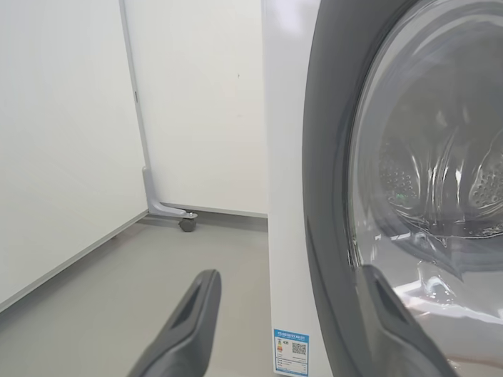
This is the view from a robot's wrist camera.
How broad is the blue label? -> 0.062 meters.
